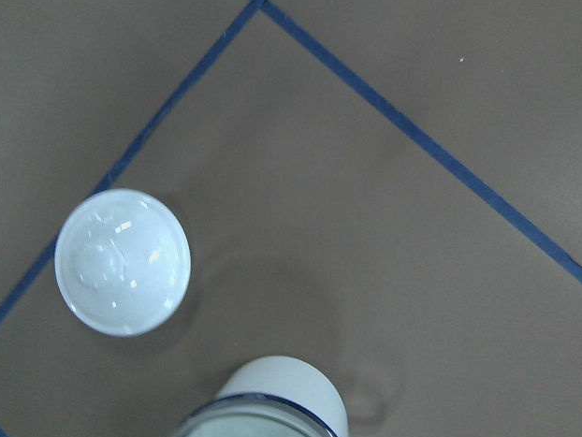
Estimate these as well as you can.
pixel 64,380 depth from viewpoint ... 35.6 centimetres
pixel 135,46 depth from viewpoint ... 36.6 centimetres
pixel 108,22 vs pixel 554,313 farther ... Pixel 108,22
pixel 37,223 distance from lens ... 36.5 centimetres
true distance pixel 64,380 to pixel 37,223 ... 13.2 centimetres
